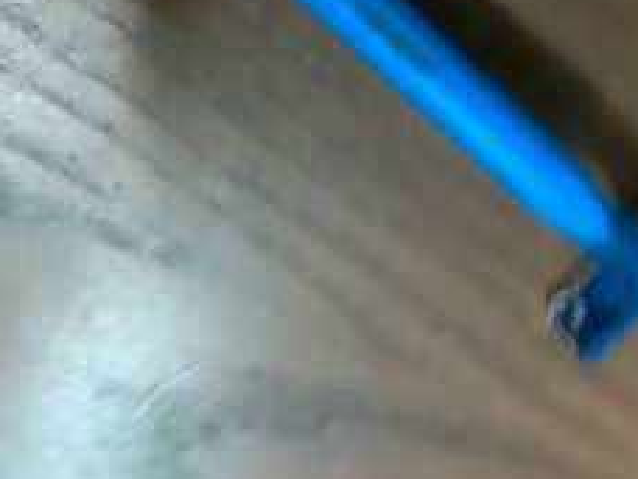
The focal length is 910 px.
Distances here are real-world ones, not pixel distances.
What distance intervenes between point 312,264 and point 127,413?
45 mm

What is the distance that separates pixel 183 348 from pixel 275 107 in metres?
0.048

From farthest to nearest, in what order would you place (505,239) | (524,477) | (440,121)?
(524,477) > (505,239) > (440,121)

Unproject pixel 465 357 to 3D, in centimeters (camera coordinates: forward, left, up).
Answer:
(17.3, -2.8, -2.2)

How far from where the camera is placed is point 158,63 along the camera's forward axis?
0.478 ft

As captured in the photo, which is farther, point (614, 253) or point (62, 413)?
point (62, 413)

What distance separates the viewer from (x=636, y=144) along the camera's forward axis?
6.08 inches

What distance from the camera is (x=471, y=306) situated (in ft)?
0.550

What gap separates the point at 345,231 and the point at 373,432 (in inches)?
1.71

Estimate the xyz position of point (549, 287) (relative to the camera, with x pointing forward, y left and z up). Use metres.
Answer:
(0.166, -0.043, -0.009)

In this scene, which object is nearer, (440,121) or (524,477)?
(440,121)

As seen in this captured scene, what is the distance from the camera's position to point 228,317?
166 millimetres

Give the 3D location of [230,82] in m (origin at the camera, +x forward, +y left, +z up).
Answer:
(0.148, 0.014, 0.026)

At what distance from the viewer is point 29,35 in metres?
0.143

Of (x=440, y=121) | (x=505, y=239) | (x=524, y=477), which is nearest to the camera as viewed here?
(x=440, y=121)

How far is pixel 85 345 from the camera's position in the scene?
168 millimetres

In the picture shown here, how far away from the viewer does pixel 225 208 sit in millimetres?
157

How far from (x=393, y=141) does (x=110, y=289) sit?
55 mm

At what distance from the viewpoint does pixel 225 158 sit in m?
0.153

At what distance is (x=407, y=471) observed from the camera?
7.23 inches

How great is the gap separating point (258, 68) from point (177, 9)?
1.6 centimetres

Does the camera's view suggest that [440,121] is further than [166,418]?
No
